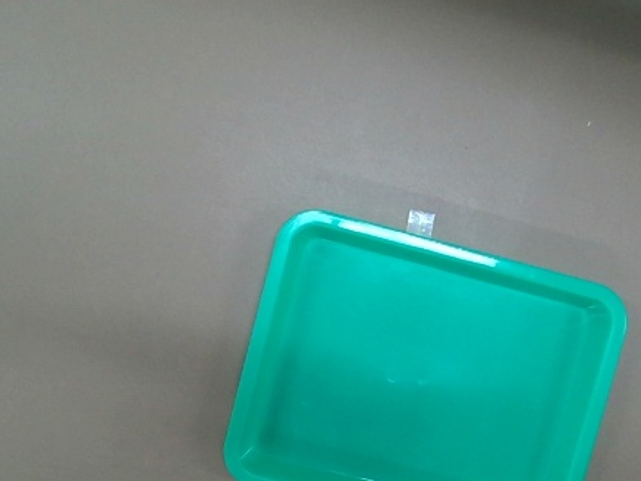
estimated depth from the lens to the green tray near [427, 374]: 21.1 inches
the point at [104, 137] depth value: 21.9 inches
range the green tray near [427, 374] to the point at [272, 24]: 14.3 inches
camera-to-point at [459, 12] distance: 21.5 inches
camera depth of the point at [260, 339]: 20.2 inches
